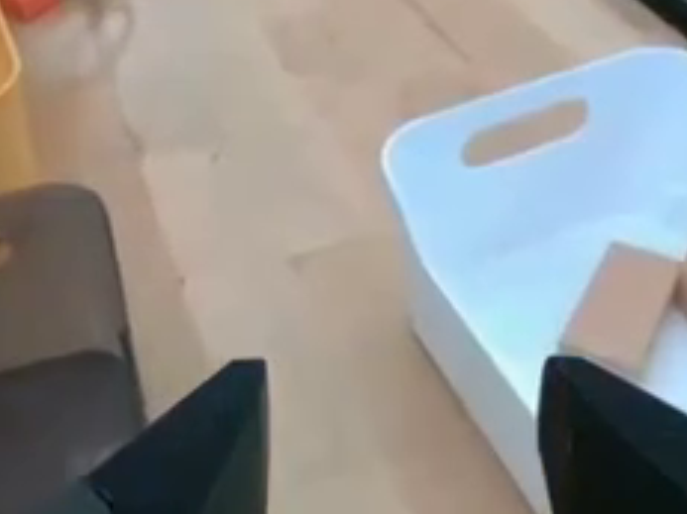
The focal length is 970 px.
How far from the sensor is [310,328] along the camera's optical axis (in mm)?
383

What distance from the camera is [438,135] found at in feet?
1.14

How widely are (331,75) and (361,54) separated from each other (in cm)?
2.4

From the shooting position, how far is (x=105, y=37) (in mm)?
551

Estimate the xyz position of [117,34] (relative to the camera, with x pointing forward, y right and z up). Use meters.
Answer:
(0.550, -0.132, 0.130)

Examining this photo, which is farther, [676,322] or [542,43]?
[542,43]

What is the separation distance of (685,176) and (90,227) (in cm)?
23.1

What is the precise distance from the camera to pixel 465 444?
0.34 m

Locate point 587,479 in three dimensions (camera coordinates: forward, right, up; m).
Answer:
(0.092, 0.023, -0.021)

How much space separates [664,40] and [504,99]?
202mm

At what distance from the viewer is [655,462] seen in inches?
3.09

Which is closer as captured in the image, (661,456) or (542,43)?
(661,456)

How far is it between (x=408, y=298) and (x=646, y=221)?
106 millimetres

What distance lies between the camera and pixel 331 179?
1.465 feet

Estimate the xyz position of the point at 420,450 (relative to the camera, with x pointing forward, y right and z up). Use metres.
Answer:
(0.339, 0.027, -0.067)

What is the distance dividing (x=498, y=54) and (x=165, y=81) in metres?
0.18

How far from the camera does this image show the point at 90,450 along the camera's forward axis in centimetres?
34.7

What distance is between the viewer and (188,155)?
0.47 meters

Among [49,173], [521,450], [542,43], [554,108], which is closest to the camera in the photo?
[521,450]

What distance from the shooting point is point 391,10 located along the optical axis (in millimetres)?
548

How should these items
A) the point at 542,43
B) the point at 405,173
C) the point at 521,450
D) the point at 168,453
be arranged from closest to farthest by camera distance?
the point at 168,453, the point at 521,450, the point at 405,173, the point at 542,43

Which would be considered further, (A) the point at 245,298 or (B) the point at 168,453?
(A) the point at 245,298

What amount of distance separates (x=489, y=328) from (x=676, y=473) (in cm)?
29.8
